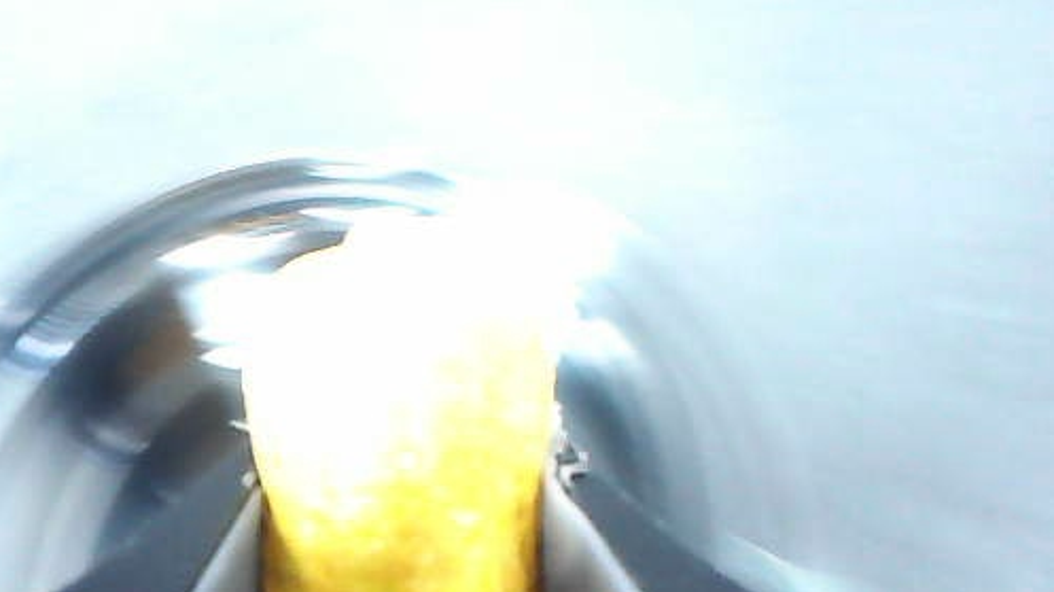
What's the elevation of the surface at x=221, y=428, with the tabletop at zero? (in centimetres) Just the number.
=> 8.0
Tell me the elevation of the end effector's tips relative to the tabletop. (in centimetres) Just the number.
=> 25.2
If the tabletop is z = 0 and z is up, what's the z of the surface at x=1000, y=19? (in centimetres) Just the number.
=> 0.0
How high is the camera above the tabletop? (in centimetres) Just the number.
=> 38.3
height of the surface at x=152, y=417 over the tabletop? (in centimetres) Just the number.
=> 9.1
